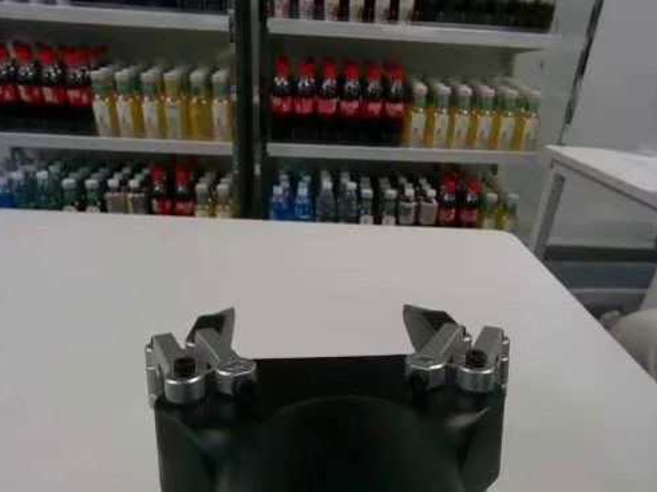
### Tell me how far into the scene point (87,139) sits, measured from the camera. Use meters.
1.36

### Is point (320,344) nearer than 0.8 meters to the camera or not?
yes

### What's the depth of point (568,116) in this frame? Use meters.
1.32

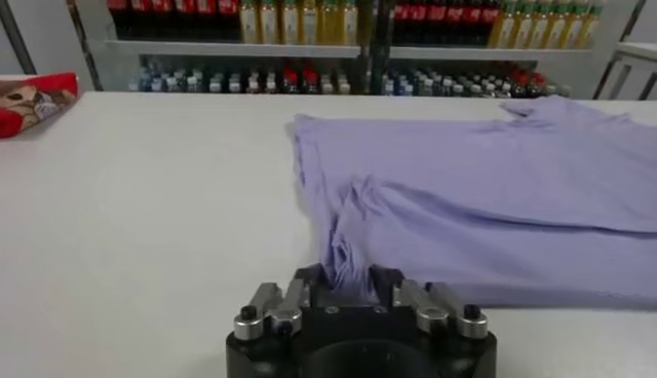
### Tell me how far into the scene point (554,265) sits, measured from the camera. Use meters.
0.26

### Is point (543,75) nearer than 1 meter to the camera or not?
no

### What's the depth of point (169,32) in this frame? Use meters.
1.18

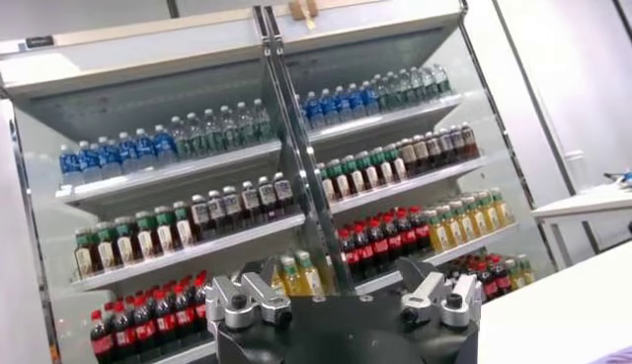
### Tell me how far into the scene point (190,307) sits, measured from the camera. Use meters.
1.22

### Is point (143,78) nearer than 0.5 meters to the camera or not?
no

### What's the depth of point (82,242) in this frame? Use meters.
1.21

